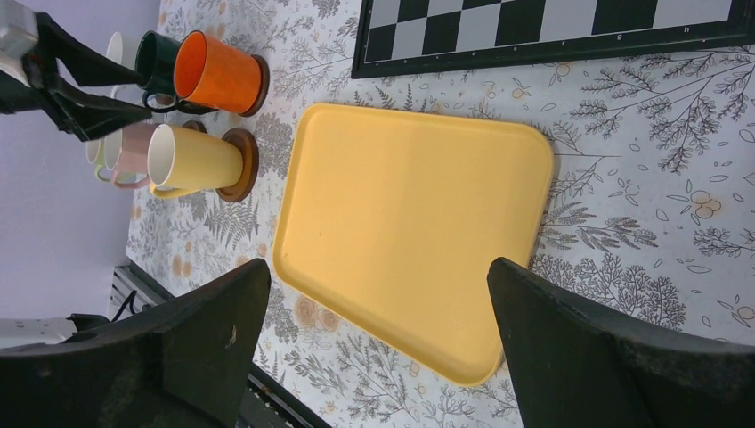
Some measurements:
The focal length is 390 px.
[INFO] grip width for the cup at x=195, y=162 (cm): 8
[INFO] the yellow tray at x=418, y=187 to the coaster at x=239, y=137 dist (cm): 32
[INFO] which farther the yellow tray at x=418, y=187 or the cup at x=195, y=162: cup
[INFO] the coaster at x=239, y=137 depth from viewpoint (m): 0.56
